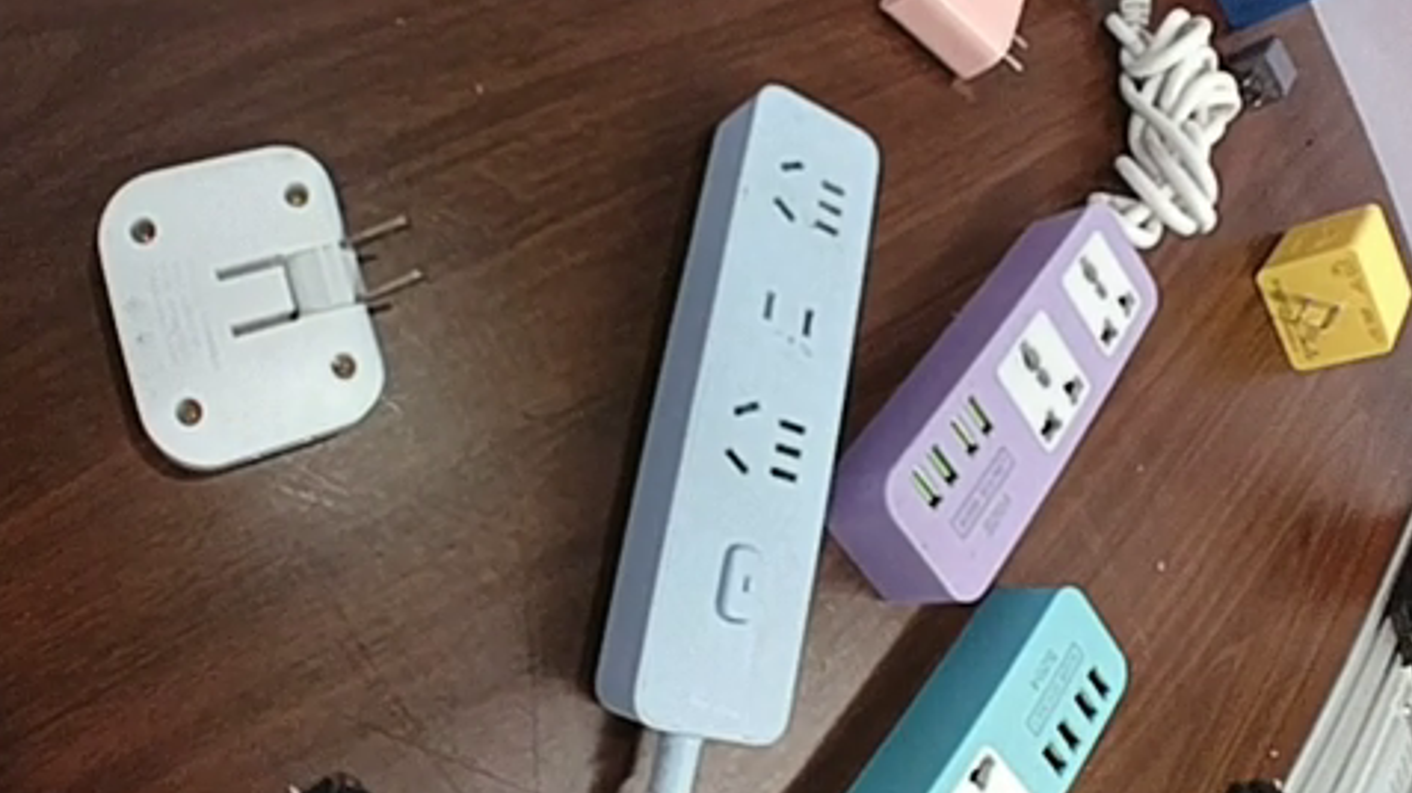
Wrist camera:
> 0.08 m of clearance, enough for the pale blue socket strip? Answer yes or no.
yes
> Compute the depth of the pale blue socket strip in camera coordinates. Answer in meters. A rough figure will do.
0.24 m
